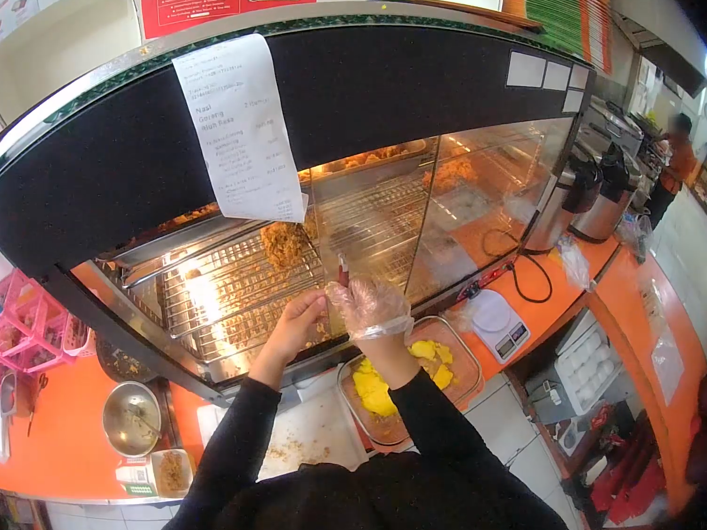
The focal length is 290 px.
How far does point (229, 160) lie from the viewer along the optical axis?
0.15m

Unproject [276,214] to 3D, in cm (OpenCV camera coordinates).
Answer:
(-5.3, -3.5, 19.2)

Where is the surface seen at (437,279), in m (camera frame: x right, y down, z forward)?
(0.198, 0.034, 0.661)

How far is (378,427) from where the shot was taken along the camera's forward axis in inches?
22.16

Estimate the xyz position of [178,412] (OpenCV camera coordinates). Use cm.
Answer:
(-41.3, 37.0, 54.3)

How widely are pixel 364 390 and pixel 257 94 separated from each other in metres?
0.59

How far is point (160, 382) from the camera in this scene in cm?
59.7

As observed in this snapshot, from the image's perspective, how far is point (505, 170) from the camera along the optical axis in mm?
673

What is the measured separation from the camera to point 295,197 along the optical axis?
0.19 meters

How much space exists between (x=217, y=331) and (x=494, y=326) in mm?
678

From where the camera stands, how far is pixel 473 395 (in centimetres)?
60.3

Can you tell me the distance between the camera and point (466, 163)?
0.59 meters

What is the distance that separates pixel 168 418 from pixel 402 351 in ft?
1.96

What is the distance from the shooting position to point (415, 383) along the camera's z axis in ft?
1.26

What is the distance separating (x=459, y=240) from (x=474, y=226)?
2.38 inches

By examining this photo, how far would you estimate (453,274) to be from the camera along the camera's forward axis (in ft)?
2.20

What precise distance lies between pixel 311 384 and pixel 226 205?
53.1 cm
